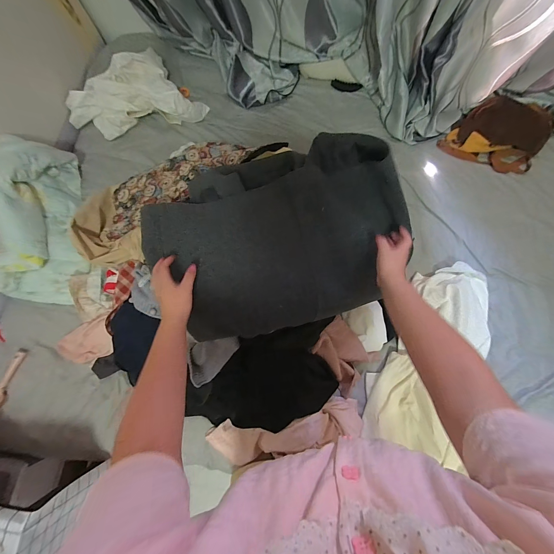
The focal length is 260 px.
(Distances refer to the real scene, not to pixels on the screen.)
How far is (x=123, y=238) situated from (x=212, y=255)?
0.306 metres

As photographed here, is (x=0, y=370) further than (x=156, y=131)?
No

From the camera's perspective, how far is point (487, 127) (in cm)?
96.2

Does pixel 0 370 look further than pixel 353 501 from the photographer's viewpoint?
Yes

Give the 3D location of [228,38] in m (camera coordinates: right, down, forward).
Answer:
(-0.175, -0.867, 0.953)

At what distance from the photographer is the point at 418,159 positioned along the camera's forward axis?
0.952m

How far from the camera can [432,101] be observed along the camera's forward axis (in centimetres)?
88.3

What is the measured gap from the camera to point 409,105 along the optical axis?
930 millimetres

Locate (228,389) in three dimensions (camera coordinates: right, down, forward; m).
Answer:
(-0.121, 0.282, 0.659)

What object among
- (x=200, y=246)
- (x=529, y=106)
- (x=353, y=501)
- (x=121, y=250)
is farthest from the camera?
(x=529, y=106)

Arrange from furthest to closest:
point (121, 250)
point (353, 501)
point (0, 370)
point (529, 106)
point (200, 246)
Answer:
1. point (529, 106)
2. point (0, 370)
3. point (121, 250)
4. point (200, 246)
5. point (353, 501)

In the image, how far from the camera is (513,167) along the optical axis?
35.38 inches

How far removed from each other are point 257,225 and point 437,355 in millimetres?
396

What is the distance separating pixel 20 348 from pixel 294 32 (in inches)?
52.66

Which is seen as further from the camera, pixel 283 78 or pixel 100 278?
pixel 283 78

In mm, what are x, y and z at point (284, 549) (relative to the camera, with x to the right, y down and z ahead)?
(5, 174, 168)

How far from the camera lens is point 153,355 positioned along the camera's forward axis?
1.305ft

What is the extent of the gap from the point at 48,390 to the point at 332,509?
0.913 m

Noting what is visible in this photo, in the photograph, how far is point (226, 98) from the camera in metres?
0.992

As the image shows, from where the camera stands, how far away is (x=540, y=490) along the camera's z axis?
0.183m

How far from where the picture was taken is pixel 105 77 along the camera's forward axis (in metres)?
0.898

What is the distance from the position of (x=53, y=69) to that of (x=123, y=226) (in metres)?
0.752

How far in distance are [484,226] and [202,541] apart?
1.082 metres
